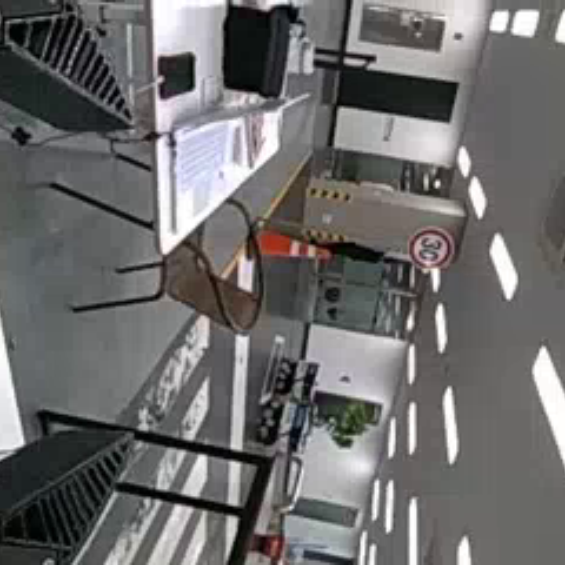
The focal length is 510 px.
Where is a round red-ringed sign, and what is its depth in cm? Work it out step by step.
Location: (431, 243)
Opposite edges: (410, 248), (453, 248)
Size in pixels = 453 − 410 = 43 px
Actual size ≈ 41.1 cm
Depth = focal length × actual size / size in pixels = 510 × 41.1 / 43 = 487.5 cm
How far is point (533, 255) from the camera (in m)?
4.758
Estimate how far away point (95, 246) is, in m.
2.188
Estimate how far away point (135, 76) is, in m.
2.045
